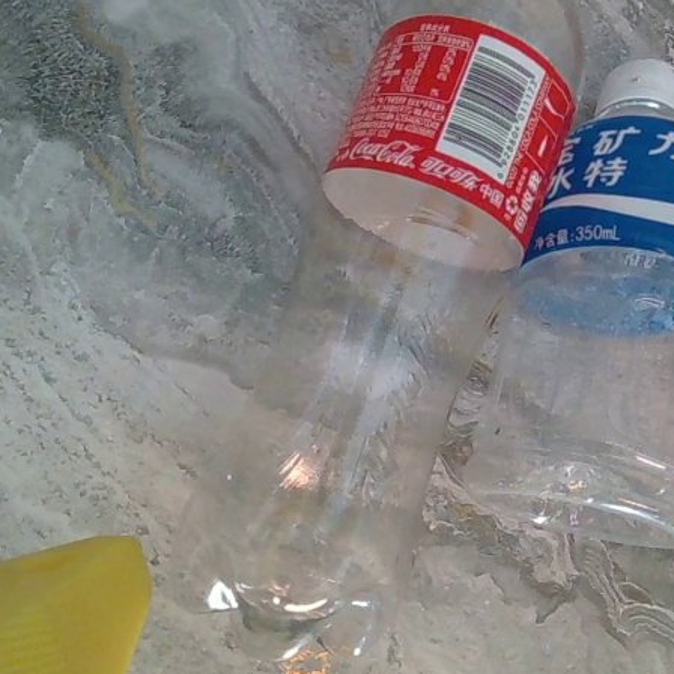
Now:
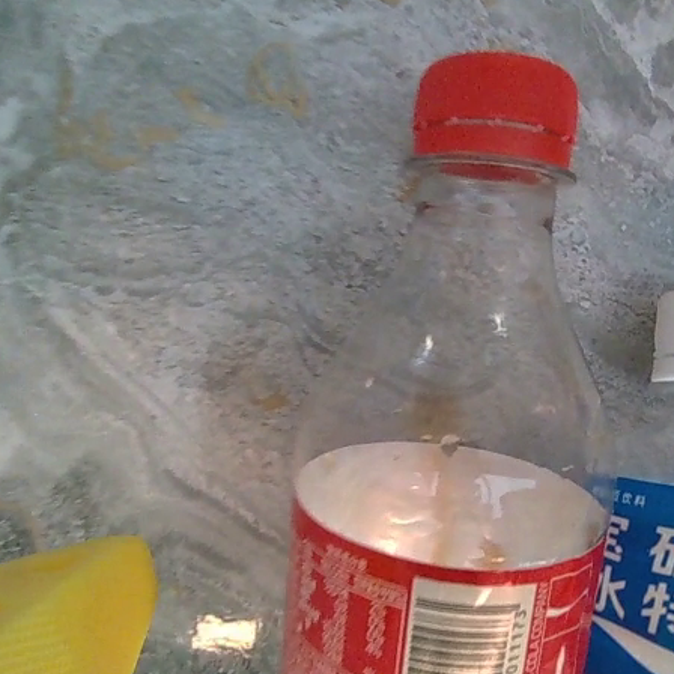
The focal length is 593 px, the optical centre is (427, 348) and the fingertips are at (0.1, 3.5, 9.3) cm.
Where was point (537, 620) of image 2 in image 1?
[540, 98]
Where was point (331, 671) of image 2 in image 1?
[403, 98]
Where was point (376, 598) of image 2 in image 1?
[452, 45]
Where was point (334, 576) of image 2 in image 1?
[422, 41]
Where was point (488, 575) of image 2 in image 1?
[522, 46]
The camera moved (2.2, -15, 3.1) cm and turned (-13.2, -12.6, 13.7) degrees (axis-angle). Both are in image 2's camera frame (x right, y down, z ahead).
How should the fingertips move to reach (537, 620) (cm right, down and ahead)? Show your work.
In image 1: (540, 98)
Lens distortion: small
Without the rotation = (540, 98) rotated by (13.2, 12.6, -13.7) degrees = (614, -150)
Shift in y = -150 − 620 = -770 px
Pixels from centre = -150 − 348 = -498 px
Depth = (focal length × move down − pixels from centre × move ahead) / shift = (593 × (-15) − (-498) × 3.1) / (-770) = (-8895 − (-1543.8)) / (-770) = -7351.2 / (-770) = 9.5 cm
Right of the camera = (x − centre x) × depth / focal length = (537 − 427) × 9.5 / 593 = 1.8 cm
Down from the camera = (y − centre y) × depth / focal length = (620 − 348) × 9.5 / 593 = 4.4 cm
From the fingertips = (right, down, depth) − fingertips = (1.8, 4.4, 9.5) − (0.1, 3.5, 9.3) = (1.7, 0.9, 0.2) cm
Between the fingers? yes
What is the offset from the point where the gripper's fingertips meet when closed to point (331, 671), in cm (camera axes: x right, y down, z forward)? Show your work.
In image 1: (403, 98)
Lens distortion: small
Without the rotation = (403, 98) rotated by (13.2, 12.6, -13.7) degrees = (454, -86)
Shift in y = -86 − 671 = -757 px
Pixels from centre = -86 − 348 = -434 px
Depth = (focal length × move down − pixels from centre × move ahead) / shift = (593 × (-15) − (-434) × 3.1) / (-757) = (-8895 − (-1345.4)) / (-757) = -7549.6 / (-757) = 10.0 cm
Right of the camera = (x − centre x) × depth / focal length = (331 − 427) × 10.0 / 593 = -1.6 cm
Down from the camera = (y − centre y) × depth / focal length = (671 − 348) × 10.0 / 593 = 5.4 cm
From the fingertips = (right, down, depth) − fingertips = (-1.6, 5.4, 10.0) − (0.1, 3.5, 9.3) = (-1.7, 1.9, 0.7) cm
Between the fingers? no
